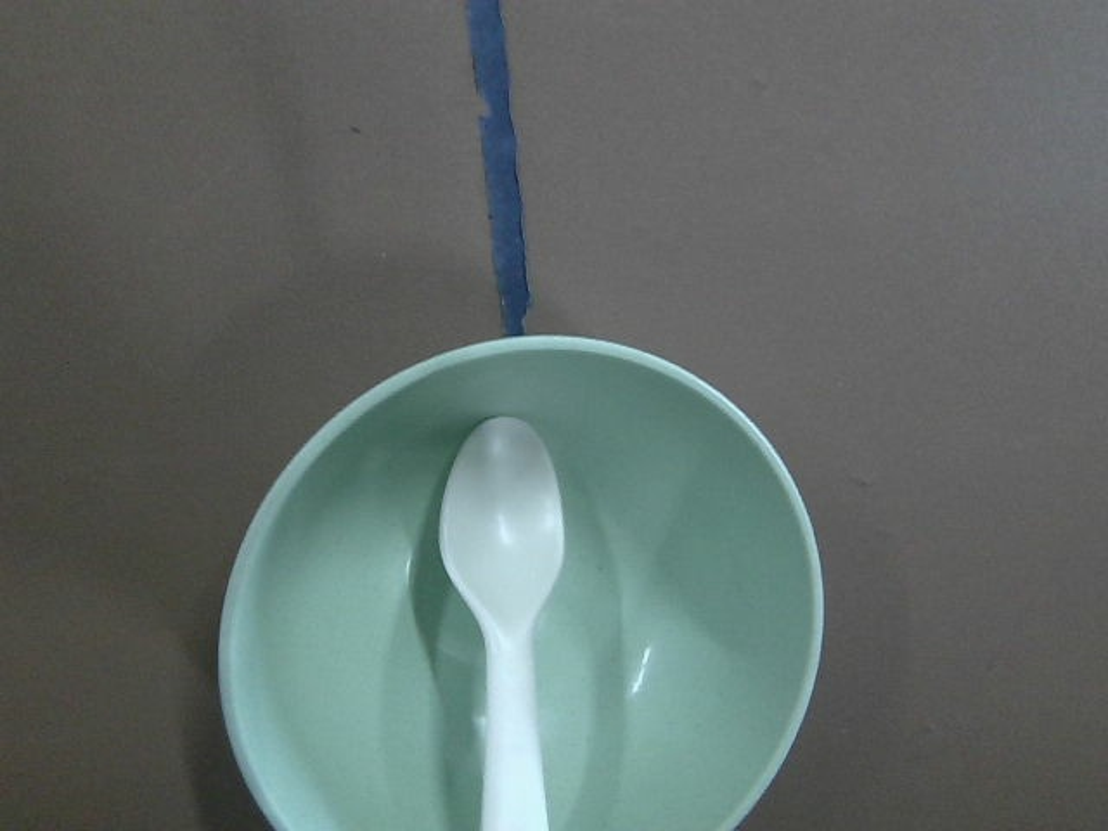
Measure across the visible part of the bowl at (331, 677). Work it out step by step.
True span ≈ 13.1 cm
Edges: (229, 583), (821, 583)
Span in the image = 821 - 229 = 592 px
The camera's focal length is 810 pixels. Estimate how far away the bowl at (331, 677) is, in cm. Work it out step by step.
Distance = focal length * true span / span in the image = 810 * 13.1 / 592 = 17.9 cm
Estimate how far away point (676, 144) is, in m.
0.229
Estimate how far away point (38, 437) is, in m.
0.198
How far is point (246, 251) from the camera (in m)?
0.205
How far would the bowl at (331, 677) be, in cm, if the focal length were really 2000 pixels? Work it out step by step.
Distance = focal length * true span / span in the image = 2000 * 13.1 / 592 = 44.3 cm
